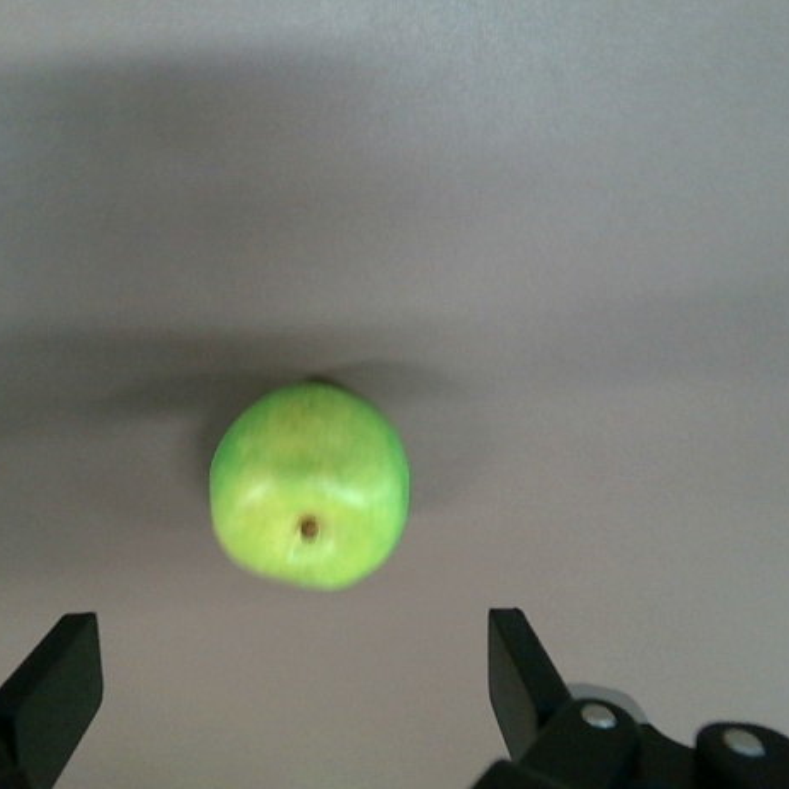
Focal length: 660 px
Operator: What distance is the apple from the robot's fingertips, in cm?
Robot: Roughly 7.9 cm
